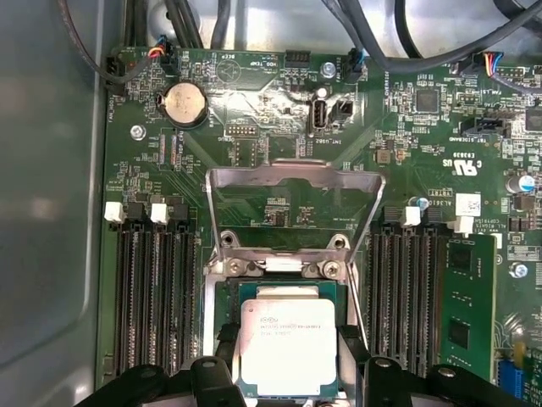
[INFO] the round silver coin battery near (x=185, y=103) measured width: 0.8 in
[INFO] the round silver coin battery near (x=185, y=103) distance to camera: 6.4 in
